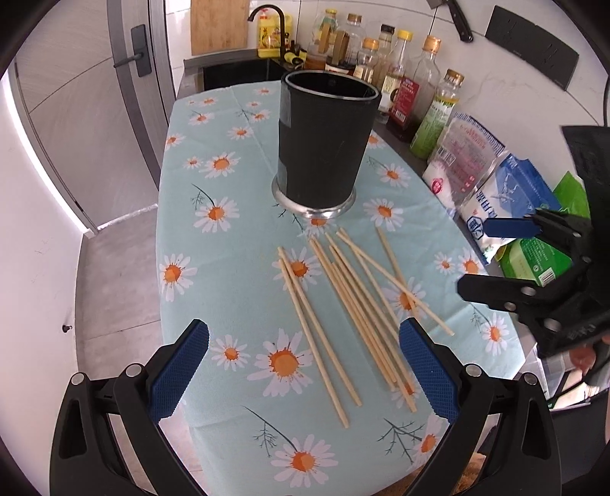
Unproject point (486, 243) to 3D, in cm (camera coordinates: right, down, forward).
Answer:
(28.4, -1.8, 29.2)

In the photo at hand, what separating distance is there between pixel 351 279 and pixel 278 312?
0.089m

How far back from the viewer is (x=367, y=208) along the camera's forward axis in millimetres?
323

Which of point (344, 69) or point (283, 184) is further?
point (344, 69)

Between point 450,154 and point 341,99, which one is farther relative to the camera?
point 450,154

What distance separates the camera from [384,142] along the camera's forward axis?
42.1 cm

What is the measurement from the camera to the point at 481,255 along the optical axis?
1.010 ft

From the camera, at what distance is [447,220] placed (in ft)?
1.086

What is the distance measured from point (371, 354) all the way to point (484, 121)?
1.434ft

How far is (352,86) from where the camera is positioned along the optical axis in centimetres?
22.8

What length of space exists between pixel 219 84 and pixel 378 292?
3.518 ft

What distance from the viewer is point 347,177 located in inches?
10.61

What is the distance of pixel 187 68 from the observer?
699mm

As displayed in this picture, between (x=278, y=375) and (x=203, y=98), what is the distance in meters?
0.658

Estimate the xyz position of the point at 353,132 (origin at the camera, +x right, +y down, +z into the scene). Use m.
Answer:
(0.046, -0.121, 0.208)

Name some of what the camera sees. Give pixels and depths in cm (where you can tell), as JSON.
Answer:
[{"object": "door", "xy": [95, 114]}, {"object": "green box", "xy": [534, 260]}, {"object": "black faucet", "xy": [283, 32]}, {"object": "daisy-print tablecloth", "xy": [228, 267], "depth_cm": 25.6}, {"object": "upright black cylindrical utensil holder", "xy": [324, 145], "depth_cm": 21.7}]

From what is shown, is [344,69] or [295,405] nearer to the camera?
[295,405]

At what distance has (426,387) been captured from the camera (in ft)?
0.251
